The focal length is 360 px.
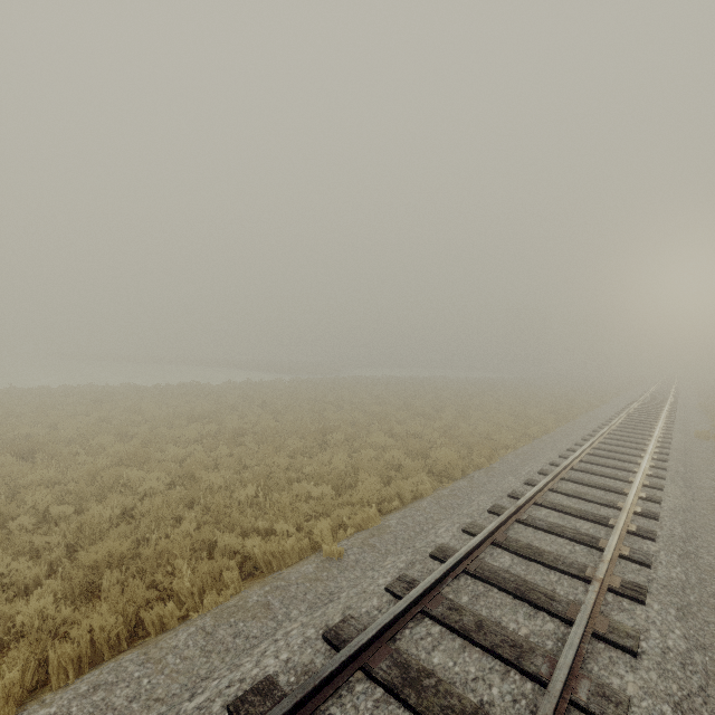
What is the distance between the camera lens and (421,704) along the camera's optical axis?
3105 mm

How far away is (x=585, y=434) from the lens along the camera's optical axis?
14.5m

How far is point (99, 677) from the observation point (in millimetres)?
3463

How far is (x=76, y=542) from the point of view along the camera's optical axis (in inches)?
251

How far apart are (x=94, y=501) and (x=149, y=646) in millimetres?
5035

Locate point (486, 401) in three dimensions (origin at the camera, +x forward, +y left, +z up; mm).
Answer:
(25312, -9136, -3125)

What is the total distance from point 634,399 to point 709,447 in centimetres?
1489

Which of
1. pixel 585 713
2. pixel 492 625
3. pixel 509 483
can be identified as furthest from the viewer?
pixel 509 483

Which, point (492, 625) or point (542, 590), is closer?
point (492, 625)

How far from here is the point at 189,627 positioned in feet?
13.5

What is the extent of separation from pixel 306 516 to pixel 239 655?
4046mm

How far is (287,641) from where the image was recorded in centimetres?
379

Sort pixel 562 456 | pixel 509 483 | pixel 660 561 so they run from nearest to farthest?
pixel 660 561 → pixel 509 483 → pixel 562 456

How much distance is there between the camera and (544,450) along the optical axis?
12.3 m

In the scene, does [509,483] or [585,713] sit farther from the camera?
[509,483]

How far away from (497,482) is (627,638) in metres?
5.21

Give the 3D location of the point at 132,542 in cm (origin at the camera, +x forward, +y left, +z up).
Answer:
(636, 401, -329)

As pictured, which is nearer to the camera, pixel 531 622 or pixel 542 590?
pixel 531 622

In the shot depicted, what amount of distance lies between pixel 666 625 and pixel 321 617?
411 centimetres

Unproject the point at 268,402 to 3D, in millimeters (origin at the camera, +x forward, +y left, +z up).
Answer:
(20594, 5116, -2606)

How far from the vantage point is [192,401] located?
781 inches
